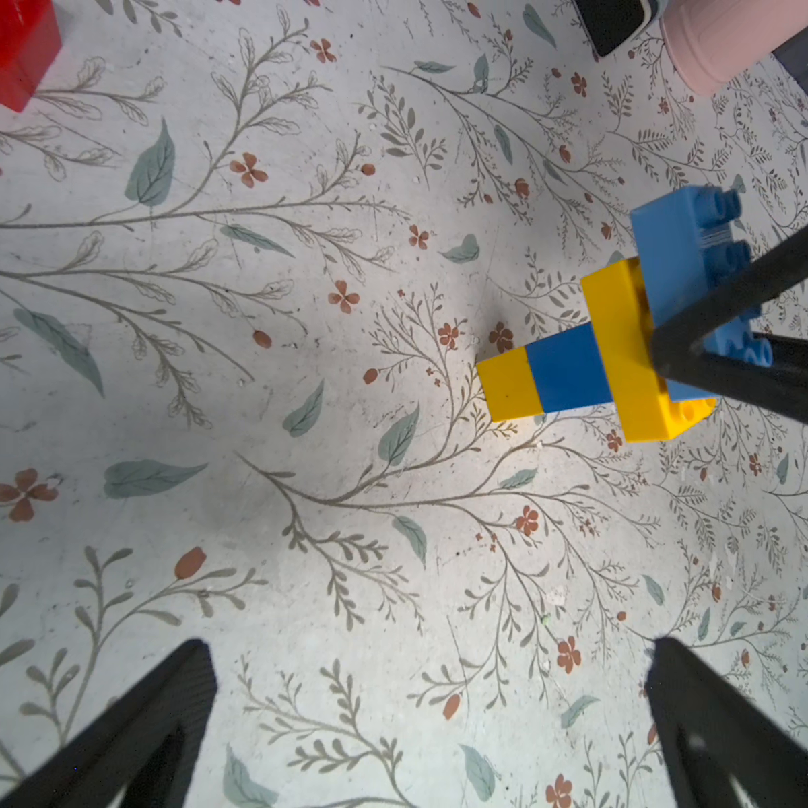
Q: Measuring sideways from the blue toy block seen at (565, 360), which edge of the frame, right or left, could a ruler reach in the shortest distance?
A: Right.
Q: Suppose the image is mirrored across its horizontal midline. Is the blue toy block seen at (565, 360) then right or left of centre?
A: Right.
